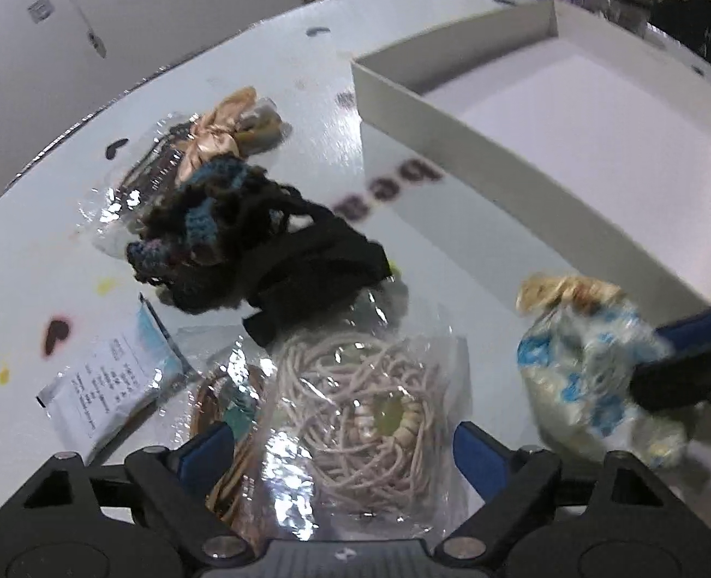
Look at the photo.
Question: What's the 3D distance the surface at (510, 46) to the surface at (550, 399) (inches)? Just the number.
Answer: 15

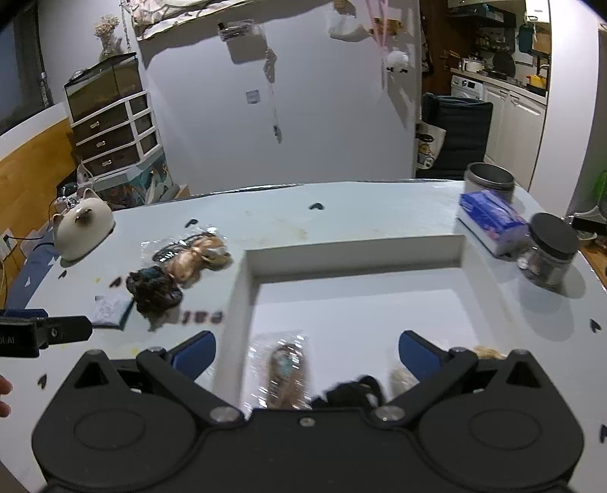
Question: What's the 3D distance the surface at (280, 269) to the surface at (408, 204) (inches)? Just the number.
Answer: 11

